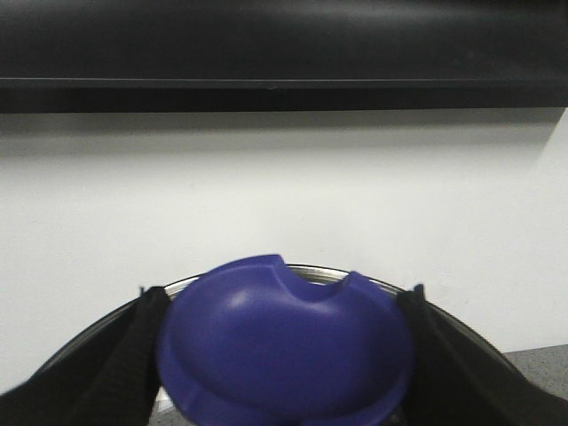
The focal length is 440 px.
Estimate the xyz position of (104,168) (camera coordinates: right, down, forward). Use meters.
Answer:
(-0.149, -0.023, 0.364)

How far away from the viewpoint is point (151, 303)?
9.6 centimetres

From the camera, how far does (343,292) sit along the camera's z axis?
10.6cm

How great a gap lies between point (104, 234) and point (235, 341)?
0.318 metres

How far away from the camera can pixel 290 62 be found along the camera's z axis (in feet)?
1.028

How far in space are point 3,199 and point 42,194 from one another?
29 millimetres

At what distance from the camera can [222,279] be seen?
0.107 m

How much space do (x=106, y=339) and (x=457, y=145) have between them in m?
0.408

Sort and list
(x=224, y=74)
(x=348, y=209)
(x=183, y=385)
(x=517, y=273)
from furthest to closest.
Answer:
(x=517, y=273) → (x=348, y=209) → (x=224, y=74) → (x=183, y=385)

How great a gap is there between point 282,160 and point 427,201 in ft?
0.512

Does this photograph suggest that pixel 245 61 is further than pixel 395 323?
Yes

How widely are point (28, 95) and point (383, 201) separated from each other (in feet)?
1.010

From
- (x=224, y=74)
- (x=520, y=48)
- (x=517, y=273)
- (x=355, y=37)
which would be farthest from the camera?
(x=517, y=273)

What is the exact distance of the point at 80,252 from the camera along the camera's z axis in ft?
1.257

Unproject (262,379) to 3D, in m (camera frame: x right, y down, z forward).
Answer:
(-0.005, 0.039, 0.094)

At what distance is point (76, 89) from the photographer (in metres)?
0.279

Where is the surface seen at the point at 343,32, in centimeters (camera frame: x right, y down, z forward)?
(4.4, -12.2, 32.8)

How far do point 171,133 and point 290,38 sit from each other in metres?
0.127

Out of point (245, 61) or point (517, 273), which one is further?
point (517, 273)

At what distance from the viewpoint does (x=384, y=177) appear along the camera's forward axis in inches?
16.63

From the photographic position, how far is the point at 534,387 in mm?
70

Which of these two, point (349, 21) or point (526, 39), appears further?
point (526, 39)

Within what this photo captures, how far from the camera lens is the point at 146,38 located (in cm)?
29.6
